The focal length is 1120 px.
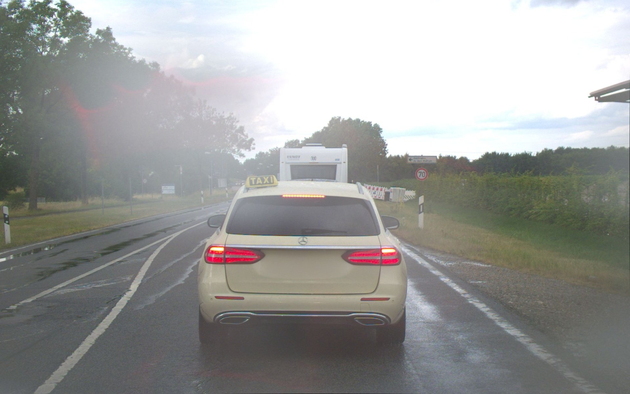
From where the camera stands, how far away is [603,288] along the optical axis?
16.2 m

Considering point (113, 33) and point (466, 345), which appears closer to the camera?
point (466, 345)

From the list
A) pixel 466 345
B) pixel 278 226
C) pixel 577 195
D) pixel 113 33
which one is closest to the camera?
pixel 278 226

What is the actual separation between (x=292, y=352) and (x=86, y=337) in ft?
8.51

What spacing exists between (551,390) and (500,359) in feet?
4.26

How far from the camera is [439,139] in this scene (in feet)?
173

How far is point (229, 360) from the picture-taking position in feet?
29.9

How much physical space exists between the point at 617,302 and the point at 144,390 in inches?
334

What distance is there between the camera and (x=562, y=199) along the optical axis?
3620 centimetres

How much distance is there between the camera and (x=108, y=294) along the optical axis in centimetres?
1453

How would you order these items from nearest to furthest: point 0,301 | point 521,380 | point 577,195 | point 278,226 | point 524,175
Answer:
point 521,380 → point 278,226 → point 0,301 → point 577,195 → point 524,175

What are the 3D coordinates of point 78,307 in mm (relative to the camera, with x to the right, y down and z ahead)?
(-2741, 1327, 13170)

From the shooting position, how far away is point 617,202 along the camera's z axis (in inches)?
1178

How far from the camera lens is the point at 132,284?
630 inches

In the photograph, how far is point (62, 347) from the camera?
400 inches

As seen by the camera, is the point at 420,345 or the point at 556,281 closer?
the point at 420,345

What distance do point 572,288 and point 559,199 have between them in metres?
20.7

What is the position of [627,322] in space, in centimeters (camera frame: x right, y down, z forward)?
(366, 150, 1308)

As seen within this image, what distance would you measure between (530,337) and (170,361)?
362 cm

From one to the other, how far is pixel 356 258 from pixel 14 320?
192 inches

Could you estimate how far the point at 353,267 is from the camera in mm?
9043

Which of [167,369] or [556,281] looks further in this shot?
[556,281]

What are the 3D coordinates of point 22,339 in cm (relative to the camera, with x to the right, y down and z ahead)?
(-272, 136, 1053)
